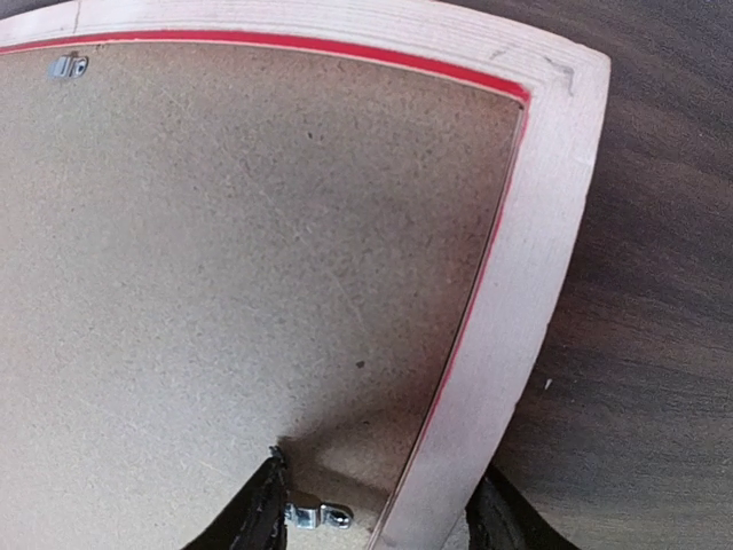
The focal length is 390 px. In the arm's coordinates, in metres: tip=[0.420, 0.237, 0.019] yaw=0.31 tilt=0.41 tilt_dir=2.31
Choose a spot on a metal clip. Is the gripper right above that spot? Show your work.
Metal clip: at (318, 516)
Spot straight below the gripper: (380, 474)
Offset right in the picture ≈ -0.018 m
Offset up in the picture ≈ -0.015 m
Picture right, in the arm's axes = (cos(yaw), sin(yaw)) = (cos(0.31), sin(0.31)) = (0.952, 0.305)
Picture up, in the arm's axes = (-sin(yaw), cos(yaw)) = (-0.305, 0.952)
Move = offset right × picture right + offset up × picture up = -0.018 × (0.952, 0.305) + (-0.015) × (-0.305, 0.952) = (-0.013, -0.020) m
Goal = tip + move = (0.420, 0.237) + (-0.013, -0.020) = (0.407, 0.217) m
Distance to move = √((-0.013)² + (-0.020)²) = 0.024 m
Lined up (within 0.02 m)? 0.024 ≥ 0.02, so no
